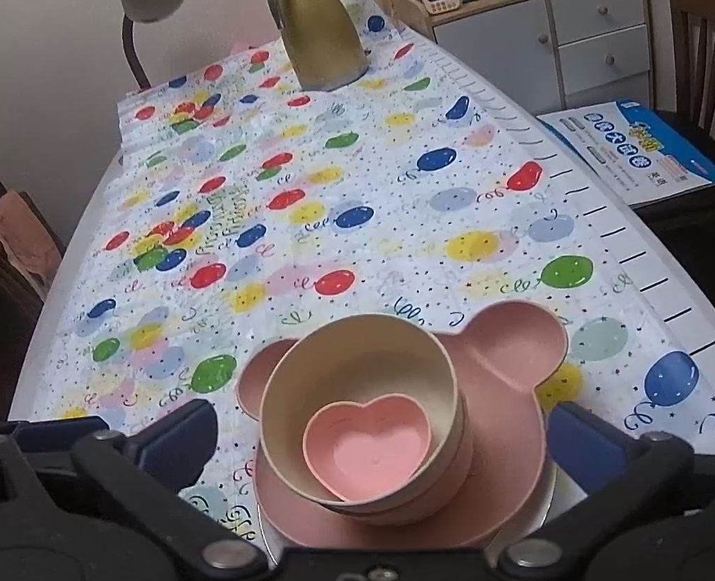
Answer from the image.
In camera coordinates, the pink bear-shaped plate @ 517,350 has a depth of 33 centimetres.
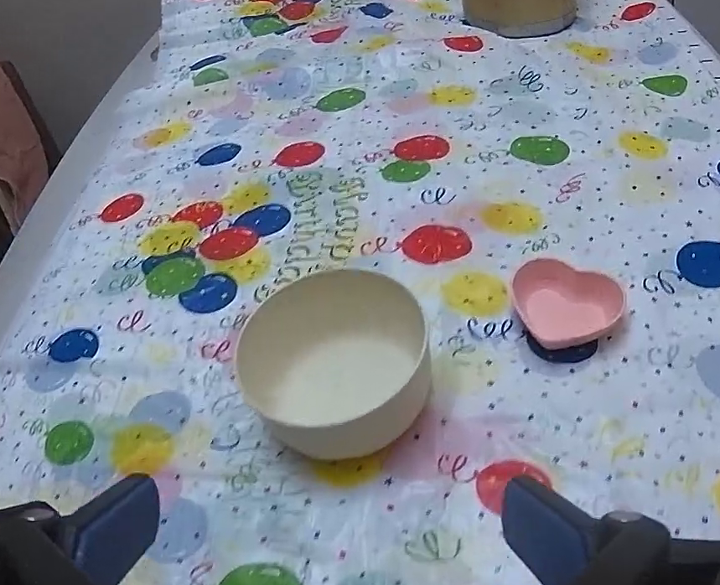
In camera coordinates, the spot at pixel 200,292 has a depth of 47 centimetres.
